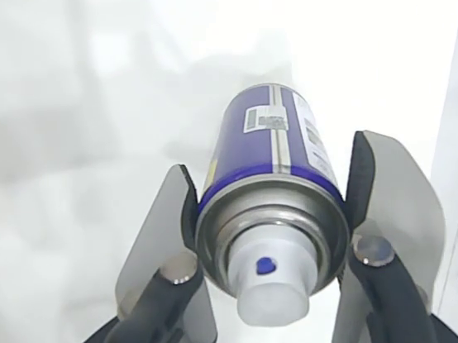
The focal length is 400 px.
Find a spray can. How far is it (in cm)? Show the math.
Position in the image: (270, 227)
Edge pixels: (196, 231), (335, 182)
Size in pixels = sqrt((335 - 196)**2 + (231 - 182)**2) = 147 px
Actual size ~ 3.8 cm
Distance = focal length * actual size / size in pixels = 400 * 3.8 / 147 = 10.3 cm
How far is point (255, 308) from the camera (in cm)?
9.3
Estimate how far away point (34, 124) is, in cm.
19.1
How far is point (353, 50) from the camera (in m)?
0.199
